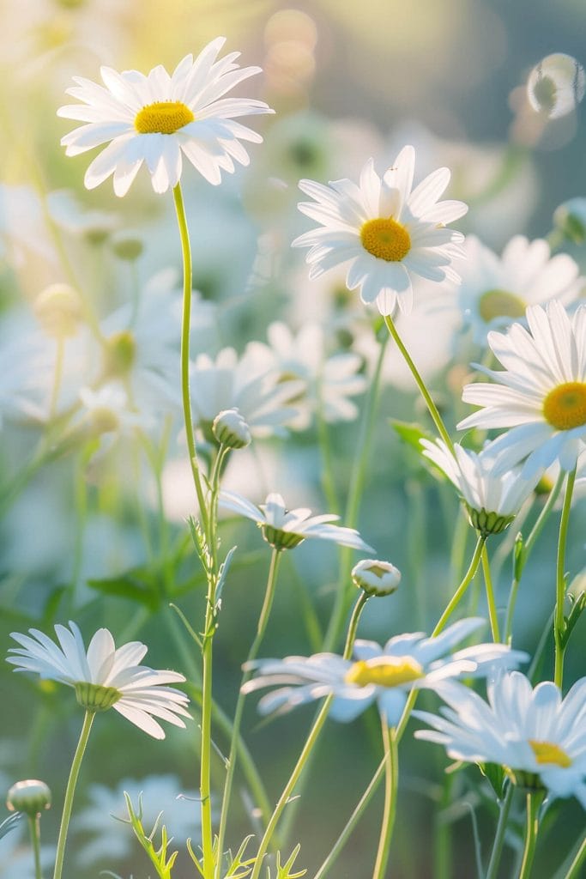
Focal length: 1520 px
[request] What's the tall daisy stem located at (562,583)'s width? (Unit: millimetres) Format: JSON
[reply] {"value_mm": 2}
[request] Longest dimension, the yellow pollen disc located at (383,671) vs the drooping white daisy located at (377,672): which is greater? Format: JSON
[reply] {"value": "drooping white daisy"}
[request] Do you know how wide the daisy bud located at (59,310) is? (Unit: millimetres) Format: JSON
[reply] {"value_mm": 14}
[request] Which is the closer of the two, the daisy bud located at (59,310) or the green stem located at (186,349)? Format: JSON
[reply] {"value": "green stem"}
